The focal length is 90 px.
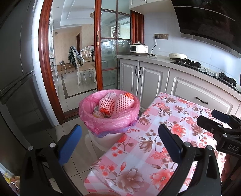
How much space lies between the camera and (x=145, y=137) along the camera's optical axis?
30.9cm

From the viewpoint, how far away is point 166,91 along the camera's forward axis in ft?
2.68

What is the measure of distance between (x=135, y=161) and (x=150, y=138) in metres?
0.11

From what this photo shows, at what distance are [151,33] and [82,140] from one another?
1.87 m

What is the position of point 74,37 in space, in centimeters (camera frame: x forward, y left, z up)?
(402.5, 266.7, 358.6)

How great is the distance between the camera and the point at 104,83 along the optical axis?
1485 mm

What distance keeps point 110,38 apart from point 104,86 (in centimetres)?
77.3

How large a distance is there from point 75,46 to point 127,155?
5.90m

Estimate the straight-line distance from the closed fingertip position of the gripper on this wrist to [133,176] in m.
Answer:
0.19

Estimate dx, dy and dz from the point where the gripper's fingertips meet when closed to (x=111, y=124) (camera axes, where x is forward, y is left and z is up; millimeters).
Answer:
(168, 31, -51)

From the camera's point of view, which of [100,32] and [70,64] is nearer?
[100,32]

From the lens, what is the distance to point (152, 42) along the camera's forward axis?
1271 mm

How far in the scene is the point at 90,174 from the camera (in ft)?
0.63

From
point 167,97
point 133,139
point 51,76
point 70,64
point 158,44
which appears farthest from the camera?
point 70,64

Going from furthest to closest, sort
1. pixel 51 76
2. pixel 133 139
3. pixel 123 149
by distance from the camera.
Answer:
1. pixel 51 76
2. pixel 133 139
3. pixel 123 149

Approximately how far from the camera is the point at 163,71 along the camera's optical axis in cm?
77.4

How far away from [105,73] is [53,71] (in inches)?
53.21

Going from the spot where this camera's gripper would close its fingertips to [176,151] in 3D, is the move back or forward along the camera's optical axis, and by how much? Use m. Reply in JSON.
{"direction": "back", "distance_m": 0.072}

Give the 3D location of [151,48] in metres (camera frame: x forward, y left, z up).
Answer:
(1.344, -0.515, 0.842)

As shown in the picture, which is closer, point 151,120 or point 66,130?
point 151,120

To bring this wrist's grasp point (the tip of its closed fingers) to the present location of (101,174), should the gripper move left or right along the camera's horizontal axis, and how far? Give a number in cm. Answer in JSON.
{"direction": "left", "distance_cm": 5.2}

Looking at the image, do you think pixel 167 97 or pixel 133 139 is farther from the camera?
pixel 167 97

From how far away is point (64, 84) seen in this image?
2.58 meters

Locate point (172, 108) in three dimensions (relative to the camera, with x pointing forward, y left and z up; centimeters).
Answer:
(45.8, -28.8, -4.9)

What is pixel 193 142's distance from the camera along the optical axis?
25.2 centimetres

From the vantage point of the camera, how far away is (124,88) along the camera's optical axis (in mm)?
1369

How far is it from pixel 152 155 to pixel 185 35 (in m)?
1.31
